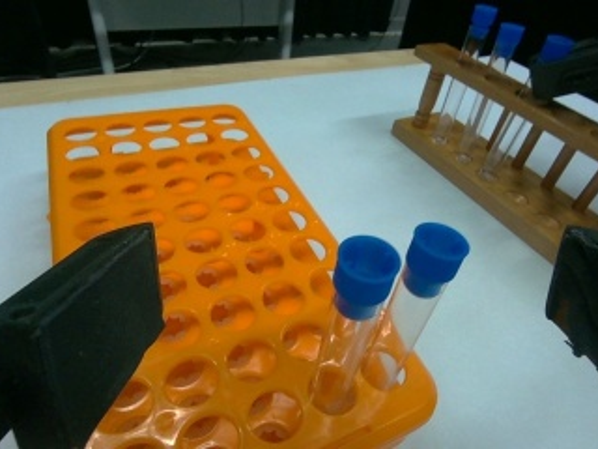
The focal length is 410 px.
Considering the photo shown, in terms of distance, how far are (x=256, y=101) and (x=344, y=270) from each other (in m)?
0.35

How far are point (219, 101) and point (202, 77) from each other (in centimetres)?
10.8

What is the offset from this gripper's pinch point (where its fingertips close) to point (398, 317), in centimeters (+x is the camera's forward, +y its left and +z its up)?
(1.9, -1.8, -2.3)

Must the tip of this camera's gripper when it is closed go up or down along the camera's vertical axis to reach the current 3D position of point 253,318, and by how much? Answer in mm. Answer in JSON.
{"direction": "down", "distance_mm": 31}

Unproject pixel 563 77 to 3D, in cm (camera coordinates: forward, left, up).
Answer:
(25.2, -17.0, 9.4)

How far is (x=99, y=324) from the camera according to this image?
0.223 feet

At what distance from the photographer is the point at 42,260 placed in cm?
23.7

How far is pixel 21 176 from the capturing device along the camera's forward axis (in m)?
0.29

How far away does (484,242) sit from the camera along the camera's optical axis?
291 mm

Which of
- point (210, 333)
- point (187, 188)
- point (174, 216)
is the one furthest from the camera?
point (187, 188)

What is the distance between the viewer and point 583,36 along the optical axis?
3.189ft

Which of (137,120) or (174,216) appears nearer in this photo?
(174,216)

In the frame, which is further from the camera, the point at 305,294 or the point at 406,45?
the point at 406,45

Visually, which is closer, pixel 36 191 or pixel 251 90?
pixel 36 191

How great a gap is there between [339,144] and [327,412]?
269 millimetres

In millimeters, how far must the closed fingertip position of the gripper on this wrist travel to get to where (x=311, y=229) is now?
97

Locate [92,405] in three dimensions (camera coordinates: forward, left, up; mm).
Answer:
(67, 33, -29)

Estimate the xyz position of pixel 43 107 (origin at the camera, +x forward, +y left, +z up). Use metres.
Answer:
(0.362, 0.222, 0.102)

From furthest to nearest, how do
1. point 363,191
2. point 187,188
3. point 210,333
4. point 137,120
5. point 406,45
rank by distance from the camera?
point 406,45, point 363,191, point 137,120, point 187,188, point 210,333

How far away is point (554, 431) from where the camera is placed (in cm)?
19.2

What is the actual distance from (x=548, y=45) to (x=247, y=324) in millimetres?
260

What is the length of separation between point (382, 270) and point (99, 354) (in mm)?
64

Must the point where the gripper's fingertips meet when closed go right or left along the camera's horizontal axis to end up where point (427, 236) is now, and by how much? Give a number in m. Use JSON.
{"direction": "right", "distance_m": 0.023}

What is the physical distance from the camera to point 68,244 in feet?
0.61

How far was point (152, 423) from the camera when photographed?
132mm

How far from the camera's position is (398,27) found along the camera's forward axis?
2.67 meters

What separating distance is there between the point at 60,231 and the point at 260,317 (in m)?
0.10
